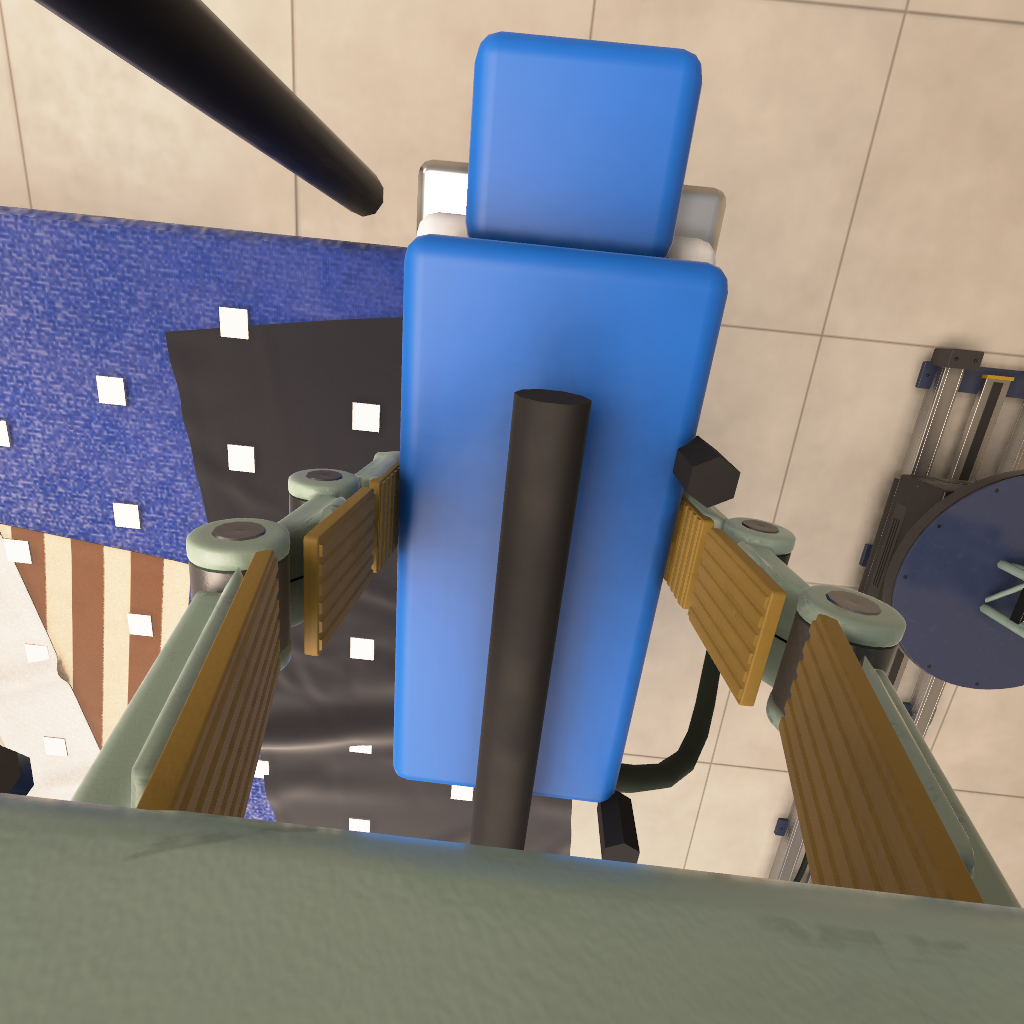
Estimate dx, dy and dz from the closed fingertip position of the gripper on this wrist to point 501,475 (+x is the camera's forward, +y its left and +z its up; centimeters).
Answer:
(-1.3, 1.2, 1.7)

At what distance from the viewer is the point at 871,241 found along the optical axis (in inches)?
46.96

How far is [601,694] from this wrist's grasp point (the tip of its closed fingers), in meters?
0.074

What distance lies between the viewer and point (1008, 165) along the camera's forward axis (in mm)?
1140

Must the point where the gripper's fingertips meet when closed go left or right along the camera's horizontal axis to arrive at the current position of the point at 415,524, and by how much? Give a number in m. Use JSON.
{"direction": "left", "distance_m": 0.043}

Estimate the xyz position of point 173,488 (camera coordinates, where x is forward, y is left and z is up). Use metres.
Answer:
(0.525, 0.321, 0.022)

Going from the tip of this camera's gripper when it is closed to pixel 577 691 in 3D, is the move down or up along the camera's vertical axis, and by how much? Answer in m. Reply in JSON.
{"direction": "down", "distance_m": 0.066}

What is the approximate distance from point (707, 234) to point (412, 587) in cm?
17.5

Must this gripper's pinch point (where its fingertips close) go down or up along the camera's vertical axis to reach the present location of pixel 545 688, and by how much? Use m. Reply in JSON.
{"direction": "down", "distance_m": 0.055}

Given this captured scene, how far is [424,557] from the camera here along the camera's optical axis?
200 millimetres

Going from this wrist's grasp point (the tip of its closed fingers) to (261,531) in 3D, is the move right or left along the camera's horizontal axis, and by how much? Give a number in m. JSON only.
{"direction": "left", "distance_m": 0.064}

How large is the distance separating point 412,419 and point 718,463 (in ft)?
0.317

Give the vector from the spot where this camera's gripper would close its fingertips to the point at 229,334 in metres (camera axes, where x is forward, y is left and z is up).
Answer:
(0.277, 0.252, 0.158)

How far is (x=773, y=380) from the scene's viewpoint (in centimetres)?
128.9

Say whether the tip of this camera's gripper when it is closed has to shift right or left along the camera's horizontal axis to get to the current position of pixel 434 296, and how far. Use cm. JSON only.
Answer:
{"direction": "left", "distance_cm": 3.2}

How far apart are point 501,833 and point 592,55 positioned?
0.851ft

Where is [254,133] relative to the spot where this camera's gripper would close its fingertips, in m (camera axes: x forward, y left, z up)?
(0.081, 0.139, 0.197)

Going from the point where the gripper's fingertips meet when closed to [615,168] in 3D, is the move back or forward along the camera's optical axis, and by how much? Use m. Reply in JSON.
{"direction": "back", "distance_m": 0.028}

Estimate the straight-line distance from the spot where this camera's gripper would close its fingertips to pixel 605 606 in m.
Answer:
0.040

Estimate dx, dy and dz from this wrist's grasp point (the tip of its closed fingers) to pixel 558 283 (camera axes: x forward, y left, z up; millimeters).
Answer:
(-36, -5, 73)
